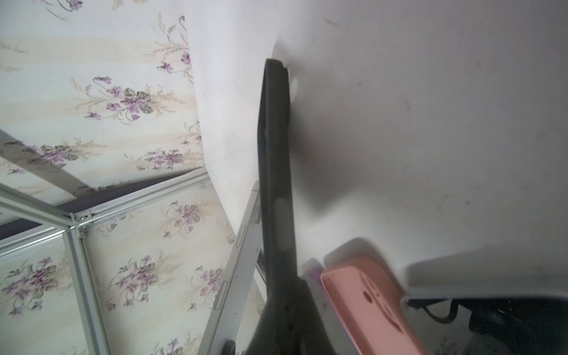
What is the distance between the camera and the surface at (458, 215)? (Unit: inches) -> 2.9 in
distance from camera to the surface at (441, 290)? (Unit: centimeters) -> 8.7 cm
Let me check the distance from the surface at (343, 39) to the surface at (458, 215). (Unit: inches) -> 3.2 in
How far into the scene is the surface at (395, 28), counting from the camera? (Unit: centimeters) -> 6.9 cm
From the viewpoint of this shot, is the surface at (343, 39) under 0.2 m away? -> Yes
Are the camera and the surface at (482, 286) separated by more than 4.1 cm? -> Yes
